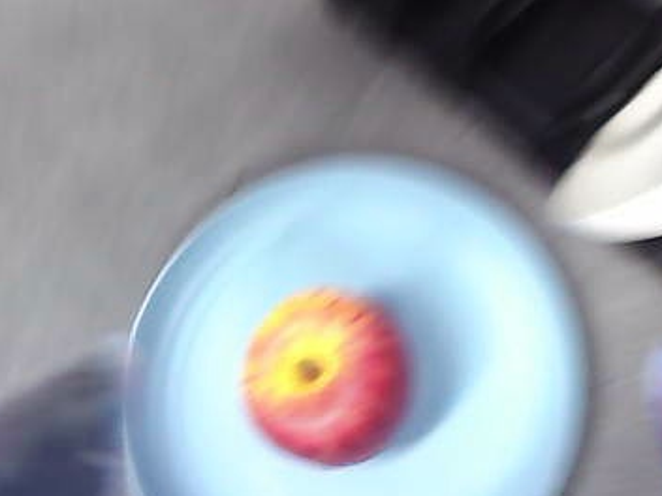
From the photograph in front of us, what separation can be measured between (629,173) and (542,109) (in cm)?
13.8

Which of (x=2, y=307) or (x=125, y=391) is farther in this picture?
(x=2, y=307)

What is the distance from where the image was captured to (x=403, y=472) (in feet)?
1.240

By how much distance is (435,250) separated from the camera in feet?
1.333

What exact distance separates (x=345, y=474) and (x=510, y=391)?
0.083 meters

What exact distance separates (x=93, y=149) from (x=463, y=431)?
239 millimetres

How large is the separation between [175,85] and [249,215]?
99 mm

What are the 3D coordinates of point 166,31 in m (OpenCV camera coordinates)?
(-0.091, -0.121, 0.474)

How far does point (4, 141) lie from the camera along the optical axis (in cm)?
46.4

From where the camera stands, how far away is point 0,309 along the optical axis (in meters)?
0.432

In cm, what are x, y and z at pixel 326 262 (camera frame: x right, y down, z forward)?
(-0.2, 0.7, 41.3)

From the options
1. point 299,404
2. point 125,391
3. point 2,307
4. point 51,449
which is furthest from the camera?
point 2,307

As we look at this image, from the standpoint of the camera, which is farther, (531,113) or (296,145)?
(296,145)

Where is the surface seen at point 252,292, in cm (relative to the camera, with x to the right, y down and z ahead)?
(-3.7, 2.1, 41.2)

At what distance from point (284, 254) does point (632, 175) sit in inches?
7.25

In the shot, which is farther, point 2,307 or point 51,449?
point 2,307

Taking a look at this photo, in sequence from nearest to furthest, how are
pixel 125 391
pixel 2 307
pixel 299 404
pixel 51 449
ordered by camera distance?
pixel 51 449
pixel 299 404
pixel 125 391
pixel 2 307

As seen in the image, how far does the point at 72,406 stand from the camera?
3.59 inches

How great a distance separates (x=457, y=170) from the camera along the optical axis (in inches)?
16.74

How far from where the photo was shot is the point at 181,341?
1.330 ft

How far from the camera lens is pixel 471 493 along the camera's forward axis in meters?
0.370

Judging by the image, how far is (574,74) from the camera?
0.424m
